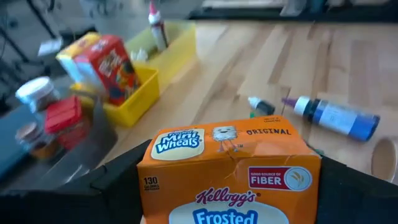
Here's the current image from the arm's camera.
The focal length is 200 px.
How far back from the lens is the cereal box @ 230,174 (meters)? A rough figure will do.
0.08 meters
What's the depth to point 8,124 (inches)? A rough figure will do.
12 inches
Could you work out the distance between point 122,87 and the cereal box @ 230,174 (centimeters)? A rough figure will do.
33 centimeters
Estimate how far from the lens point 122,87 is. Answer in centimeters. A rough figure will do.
36 centimeters
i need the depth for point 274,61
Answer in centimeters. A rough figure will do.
42 centimeters
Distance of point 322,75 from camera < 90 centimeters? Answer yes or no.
Yes
